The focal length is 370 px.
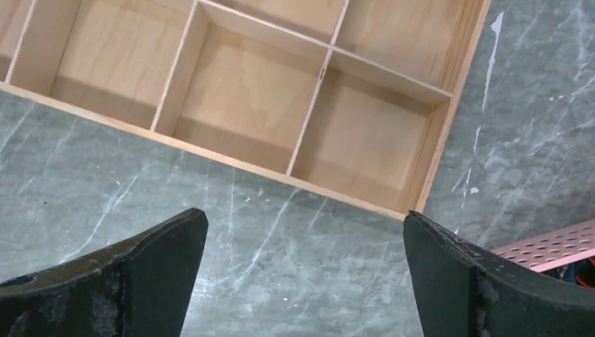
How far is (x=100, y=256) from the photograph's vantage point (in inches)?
3.82

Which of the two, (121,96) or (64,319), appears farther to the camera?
(121,96)

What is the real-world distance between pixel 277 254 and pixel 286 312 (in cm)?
5.5

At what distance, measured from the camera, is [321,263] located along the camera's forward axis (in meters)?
0.338

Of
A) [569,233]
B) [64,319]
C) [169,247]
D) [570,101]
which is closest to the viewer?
[64,319]

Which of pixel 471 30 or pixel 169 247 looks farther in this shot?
pixel 471 30

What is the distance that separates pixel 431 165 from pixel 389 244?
92mm

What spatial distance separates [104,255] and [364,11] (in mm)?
311

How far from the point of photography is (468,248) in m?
0.098

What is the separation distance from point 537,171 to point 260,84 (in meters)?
0.283

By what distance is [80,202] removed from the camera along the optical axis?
0.329 metres

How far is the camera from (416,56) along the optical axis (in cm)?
33.7

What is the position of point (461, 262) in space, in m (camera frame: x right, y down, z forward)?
(0.041, 0.023, 0.088)

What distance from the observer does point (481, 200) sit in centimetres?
34.5

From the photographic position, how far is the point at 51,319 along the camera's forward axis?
66mm

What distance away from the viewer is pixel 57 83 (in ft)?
1.062

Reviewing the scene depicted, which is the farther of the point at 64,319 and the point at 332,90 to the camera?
the point at 332,90

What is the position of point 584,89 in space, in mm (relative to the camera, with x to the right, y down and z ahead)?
(289, -79, 349)

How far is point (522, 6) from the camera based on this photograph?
1.135 ft

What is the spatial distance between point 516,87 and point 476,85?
1.63 inches

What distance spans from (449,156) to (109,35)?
1.074 ft

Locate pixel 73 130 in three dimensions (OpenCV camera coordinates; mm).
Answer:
(-196, -33, 329)

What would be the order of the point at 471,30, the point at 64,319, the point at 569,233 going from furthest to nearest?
the point at 569,233, the point at 471,30, the point at 64,319
